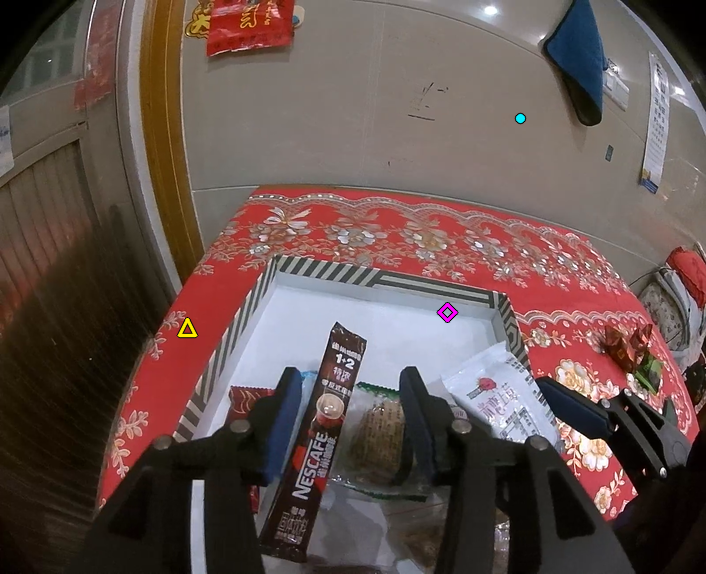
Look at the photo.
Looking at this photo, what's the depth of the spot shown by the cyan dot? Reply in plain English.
Roughly 0.37 m.
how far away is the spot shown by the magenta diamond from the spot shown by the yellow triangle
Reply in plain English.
I get 0.24 m.
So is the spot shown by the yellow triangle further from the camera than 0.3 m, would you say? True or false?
False
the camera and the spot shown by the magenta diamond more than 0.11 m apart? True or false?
True
